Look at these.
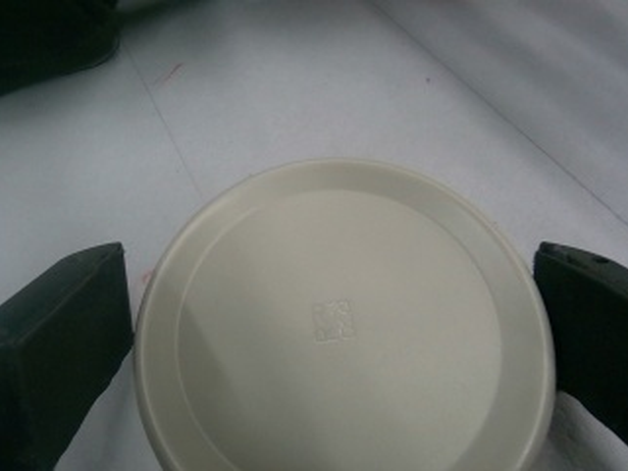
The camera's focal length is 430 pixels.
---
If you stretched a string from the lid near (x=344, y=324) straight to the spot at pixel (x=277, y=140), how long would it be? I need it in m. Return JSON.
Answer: {"estimate_m": 0.075}
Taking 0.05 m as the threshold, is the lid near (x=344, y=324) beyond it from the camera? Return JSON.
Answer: {"estimate": true}
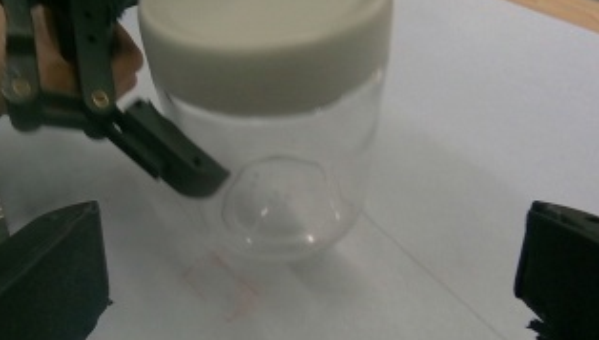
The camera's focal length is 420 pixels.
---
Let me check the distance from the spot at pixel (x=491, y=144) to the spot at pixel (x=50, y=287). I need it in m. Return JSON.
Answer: {"estimate_m": 0.307}
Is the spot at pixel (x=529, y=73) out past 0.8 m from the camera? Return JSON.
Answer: {"estimate": false}
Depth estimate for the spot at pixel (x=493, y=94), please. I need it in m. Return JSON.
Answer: {"estimate_m": 0.348}
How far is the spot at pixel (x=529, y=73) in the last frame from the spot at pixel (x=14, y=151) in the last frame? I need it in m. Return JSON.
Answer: {"estimate_m": 0.436}
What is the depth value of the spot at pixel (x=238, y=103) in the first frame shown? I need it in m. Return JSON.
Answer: {"estimate_m": 0.144}
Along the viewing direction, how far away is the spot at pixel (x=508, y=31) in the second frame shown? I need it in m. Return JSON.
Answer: {"estimate_m": 0.411}
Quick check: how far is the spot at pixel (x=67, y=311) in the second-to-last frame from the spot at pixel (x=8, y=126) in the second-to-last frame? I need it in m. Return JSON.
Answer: {"estimate_m": 0.117}
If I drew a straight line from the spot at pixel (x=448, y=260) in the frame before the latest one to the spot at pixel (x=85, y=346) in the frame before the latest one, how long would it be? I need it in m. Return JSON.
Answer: {"estimate_m": 0.069}
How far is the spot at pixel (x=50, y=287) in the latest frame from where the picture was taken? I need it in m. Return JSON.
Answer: {"estimate_m": 0.064}
